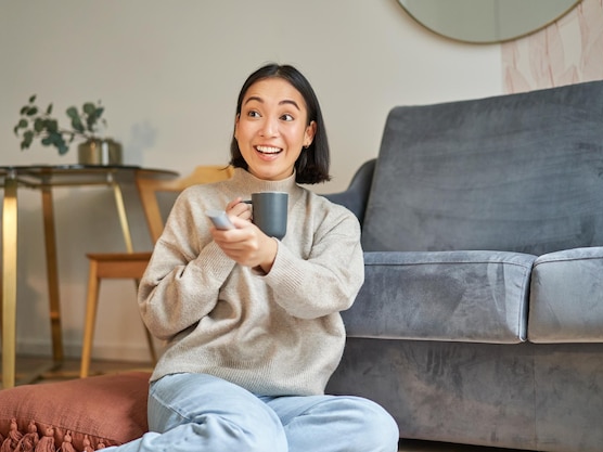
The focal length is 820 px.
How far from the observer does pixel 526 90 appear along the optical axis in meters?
2.68

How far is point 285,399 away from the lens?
144 cm

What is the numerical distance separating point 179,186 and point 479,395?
1768 mm

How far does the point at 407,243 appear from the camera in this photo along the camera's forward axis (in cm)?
220

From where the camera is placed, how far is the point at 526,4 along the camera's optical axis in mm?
2651

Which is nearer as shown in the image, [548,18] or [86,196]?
[548,18]

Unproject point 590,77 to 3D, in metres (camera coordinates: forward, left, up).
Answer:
(2.58, -0.91, 0.47)

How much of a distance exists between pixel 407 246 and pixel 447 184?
21 cm

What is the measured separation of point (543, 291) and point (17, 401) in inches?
40.6

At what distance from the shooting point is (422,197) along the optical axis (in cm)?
225

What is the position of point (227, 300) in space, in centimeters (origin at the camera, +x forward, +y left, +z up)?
(152, 14, -14)

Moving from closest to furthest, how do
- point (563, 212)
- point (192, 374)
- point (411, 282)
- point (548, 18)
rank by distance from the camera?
point (192, 374) < point (411, 282) < point (563, 212) < point (548, 18)

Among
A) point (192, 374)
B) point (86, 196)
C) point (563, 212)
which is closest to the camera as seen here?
point (192, 374)

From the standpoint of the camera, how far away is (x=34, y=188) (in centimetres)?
313

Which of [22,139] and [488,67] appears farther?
[22,139]

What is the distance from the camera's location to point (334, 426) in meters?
1.34

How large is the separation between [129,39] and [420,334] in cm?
227

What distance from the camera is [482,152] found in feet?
7.38

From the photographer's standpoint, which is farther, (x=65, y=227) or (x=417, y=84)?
(x=65, y=227)

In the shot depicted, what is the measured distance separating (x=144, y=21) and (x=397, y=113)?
56.8 inches

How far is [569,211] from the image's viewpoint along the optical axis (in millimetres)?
2040

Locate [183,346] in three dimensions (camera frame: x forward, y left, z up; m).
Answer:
(1.50, 0.22, -0.22)

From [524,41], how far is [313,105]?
4.22ft
